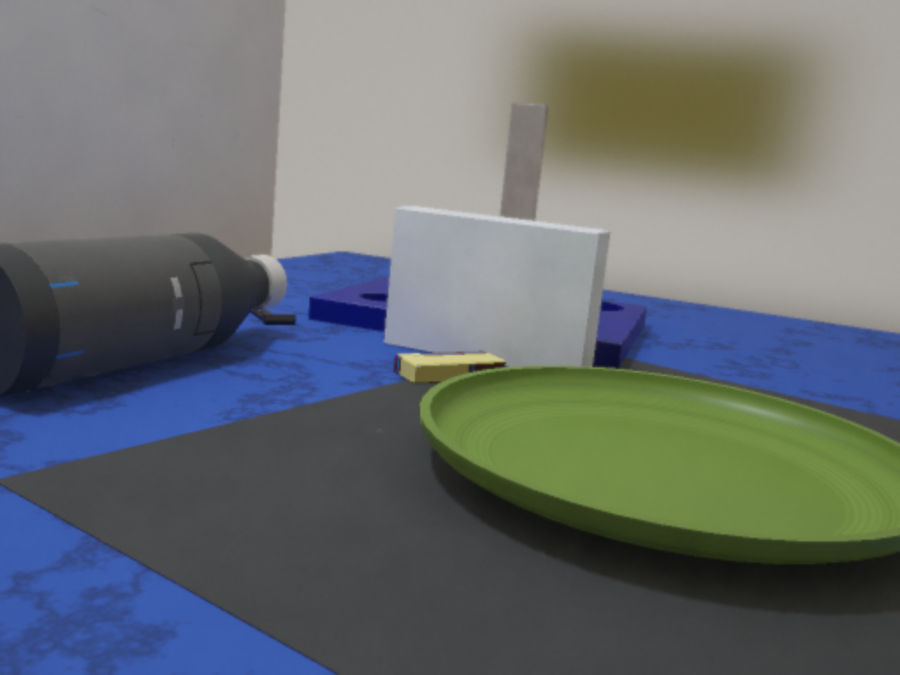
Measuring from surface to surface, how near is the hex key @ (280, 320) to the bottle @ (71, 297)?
About 21 millimeters.

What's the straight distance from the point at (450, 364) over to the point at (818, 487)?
About 175 millimeters.

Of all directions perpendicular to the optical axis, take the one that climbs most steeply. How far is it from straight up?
About 12 degrees.

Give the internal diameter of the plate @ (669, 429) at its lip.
About 174 millimeters.

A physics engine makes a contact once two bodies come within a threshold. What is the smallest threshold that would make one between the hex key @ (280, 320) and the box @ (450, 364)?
About 114 millimeters.

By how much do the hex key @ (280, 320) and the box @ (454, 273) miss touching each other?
About 63 millimeters.

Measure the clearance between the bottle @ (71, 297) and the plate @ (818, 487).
About 125 millimeters.

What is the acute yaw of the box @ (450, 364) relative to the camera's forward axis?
About 57 degrees.

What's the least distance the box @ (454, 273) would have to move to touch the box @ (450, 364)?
About 11 millimeters.

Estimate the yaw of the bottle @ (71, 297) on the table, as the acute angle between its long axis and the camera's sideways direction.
About 65 degrees.

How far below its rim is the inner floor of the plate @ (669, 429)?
About 16 millimeters.

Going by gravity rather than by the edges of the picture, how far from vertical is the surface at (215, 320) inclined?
About 16 degrees.

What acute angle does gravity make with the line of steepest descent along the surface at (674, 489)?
About 90 degrees.

